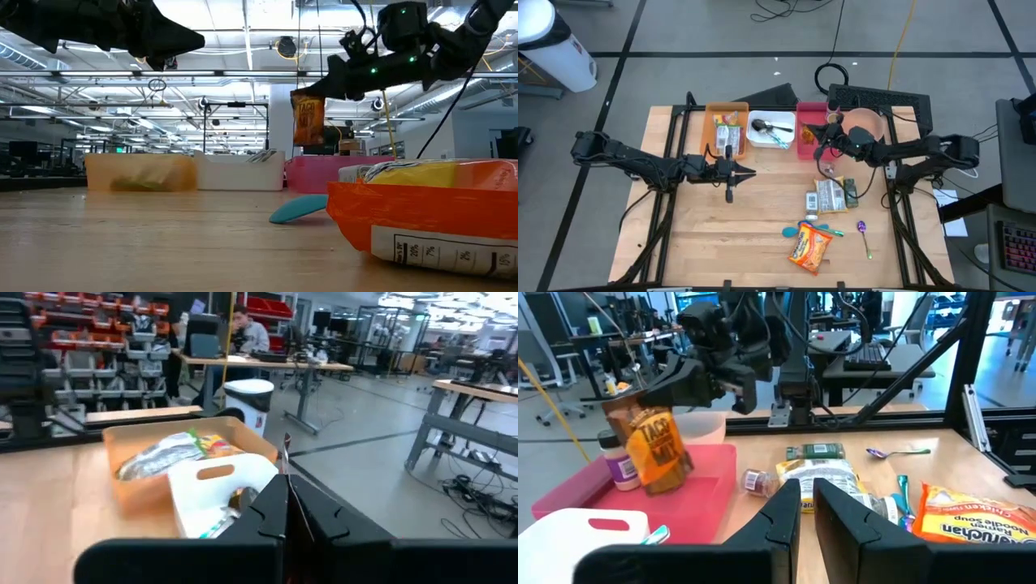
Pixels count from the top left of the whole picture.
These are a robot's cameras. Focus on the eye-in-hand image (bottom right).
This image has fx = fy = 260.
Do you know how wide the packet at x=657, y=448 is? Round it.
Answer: About 6 cm.
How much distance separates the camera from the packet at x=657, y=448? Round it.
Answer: About 31 cm.
